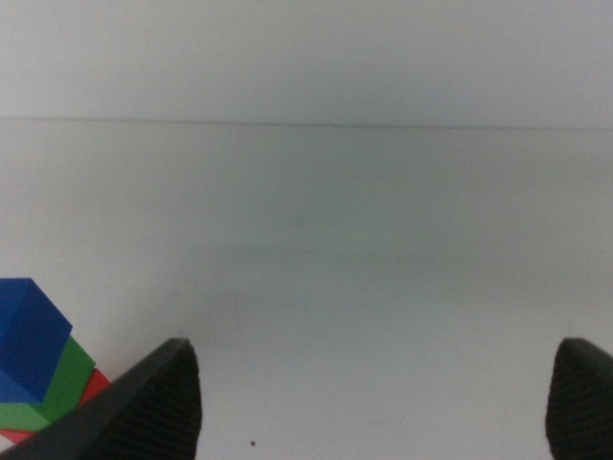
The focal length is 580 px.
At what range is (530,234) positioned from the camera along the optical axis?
0.496 m

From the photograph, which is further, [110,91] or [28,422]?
[110,91]

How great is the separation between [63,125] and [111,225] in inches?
7.31

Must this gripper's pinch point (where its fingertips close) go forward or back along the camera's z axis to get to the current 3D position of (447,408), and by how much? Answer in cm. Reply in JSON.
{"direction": "forward", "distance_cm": 28.9}

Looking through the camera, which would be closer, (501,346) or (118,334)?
(501,346)

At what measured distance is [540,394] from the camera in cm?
40.2

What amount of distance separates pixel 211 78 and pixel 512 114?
0.319m

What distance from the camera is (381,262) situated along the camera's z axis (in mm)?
499

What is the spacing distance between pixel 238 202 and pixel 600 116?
1.204 feet

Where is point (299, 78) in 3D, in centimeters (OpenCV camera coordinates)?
(-0.7, -15.7, 60.2)

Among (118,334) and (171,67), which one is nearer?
(118,334)

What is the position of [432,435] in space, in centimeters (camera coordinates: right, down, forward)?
(8.7, 14.2, 39.6)

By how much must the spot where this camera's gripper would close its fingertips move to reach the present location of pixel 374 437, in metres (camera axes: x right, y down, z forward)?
(0.033, 0.113, 0.284)

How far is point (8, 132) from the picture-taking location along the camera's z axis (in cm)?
69.0

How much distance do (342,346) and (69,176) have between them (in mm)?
360

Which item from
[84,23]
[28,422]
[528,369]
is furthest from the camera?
[84,23]

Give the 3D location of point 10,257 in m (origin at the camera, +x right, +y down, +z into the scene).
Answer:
(-0.274, 0.026, 0.560)

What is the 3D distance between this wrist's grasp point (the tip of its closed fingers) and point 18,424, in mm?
322

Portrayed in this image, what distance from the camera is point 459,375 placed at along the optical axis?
0.421 metres

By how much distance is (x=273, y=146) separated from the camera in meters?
0.624

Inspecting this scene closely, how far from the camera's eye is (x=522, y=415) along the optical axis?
0.395m

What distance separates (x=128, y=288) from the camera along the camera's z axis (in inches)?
20.52

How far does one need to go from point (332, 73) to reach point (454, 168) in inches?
6.14

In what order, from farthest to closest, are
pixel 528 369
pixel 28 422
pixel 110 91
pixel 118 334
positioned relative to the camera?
pixel 110 91 > pixel 118 334 > pixel 528 369 > pixel 28 422

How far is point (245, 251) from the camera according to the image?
0.532 metres

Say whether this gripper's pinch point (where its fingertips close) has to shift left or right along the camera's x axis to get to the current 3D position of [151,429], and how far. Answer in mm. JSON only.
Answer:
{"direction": "left", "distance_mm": 39}

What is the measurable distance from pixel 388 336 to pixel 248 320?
117 millimetres
